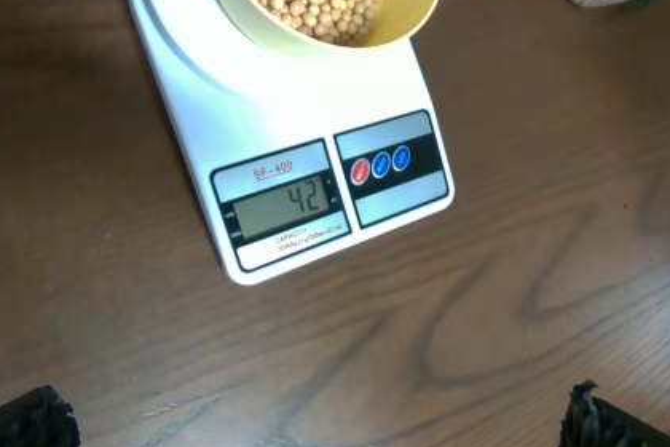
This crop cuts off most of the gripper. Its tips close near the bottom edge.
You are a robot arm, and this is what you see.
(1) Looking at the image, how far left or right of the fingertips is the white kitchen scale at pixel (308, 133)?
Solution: 7 millimeters to the left.
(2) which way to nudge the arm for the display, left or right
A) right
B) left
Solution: B
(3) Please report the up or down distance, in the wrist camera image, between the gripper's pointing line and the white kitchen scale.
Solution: 1 millimeter up.
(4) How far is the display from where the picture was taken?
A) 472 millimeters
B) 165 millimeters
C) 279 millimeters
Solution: C
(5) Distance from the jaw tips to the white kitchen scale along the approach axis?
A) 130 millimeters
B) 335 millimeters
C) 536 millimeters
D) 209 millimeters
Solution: D
